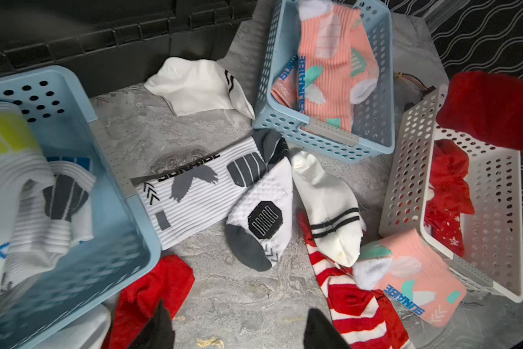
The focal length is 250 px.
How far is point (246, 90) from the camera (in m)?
0.41
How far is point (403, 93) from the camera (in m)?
0.55
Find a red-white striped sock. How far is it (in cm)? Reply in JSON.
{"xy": [365, 318], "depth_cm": 35.0}
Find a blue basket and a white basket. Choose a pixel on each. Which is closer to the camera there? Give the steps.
Blue basket: pixel (110, 261), depth ~ 28.2 cm
White basket: pixel (490, 265), depth ~ 41.8 cm
Depths: 28.2 < 41.8
Closer to the camera: blue basket
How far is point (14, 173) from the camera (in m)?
0.21
